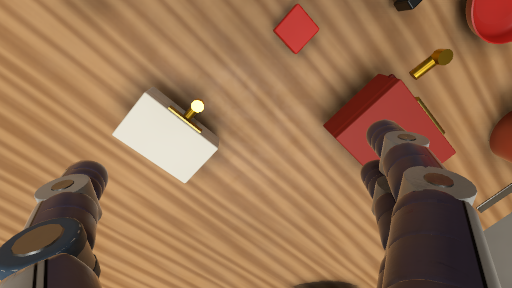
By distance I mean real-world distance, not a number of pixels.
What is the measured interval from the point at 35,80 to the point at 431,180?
0.387 meters

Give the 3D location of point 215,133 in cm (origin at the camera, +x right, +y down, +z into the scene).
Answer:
(-5.5, -1.4, 33.3)

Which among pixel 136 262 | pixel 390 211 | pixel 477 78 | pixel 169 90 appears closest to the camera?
pixel 390 211

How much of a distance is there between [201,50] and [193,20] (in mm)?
32

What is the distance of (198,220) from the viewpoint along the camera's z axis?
1.283ft

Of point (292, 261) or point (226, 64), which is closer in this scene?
point (226, 64)

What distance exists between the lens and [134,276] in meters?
0.429

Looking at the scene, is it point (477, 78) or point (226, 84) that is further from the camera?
point (477, 78)

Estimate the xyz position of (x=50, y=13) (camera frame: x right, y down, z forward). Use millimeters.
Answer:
(-220, -140, 262)

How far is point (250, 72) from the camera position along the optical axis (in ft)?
0.999

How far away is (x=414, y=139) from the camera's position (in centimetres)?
9.8

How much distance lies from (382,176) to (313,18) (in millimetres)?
233

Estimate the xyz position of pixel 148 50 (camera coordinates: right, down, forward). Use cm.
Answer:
(-12.5, -10.9, 28.5)

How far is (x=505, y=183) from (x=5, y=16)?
732 millimetres

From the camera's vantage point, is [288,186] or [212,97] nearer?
[212,97]

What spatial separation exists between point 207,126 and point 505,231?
44.97 inches

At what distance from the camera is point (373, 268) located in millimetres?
473

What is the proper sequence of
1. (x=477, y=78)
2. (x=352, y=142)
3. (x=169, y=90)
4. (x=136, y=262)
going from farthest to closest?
(x=136, y=262) > (x=477, y=78) > (x=169, y=90) > (x=352, y=142)

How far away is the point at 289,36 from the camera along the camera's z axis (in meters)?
0.278

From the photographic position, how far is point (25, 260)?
0.209 ft

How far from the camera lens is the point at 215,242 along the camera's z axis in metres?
0.413

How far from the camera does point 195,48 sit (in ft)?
0.945

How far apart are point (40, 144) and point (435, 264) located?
41.7 centimetres
